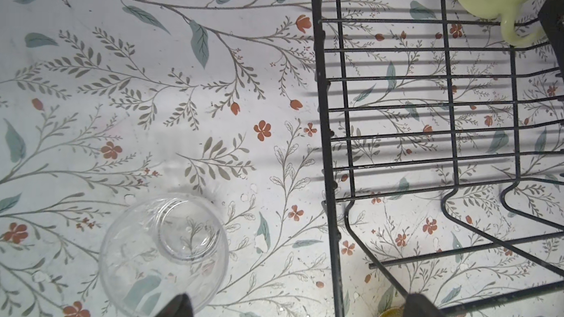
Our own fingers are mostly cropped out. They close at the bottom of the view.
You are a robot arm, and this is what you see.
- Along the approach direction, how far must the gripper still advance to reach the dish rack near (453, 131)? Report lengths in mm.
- 177 mm
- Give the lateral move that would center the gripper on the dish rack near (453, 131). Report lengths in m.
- right 0.138 m
